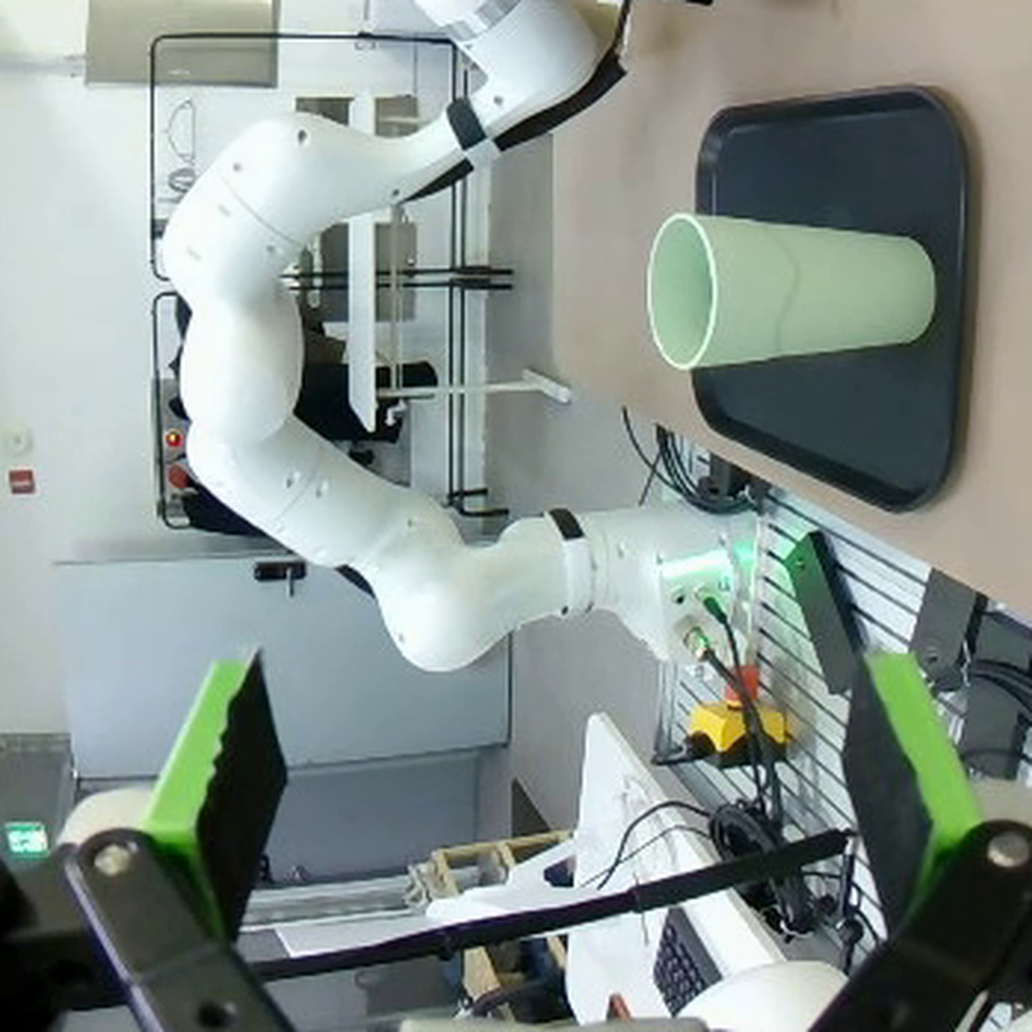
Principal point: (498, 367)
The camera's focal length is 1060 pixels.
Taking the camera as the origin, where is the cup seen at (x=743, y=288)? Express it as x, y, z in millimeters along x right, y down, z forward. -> [130, -43, 550]
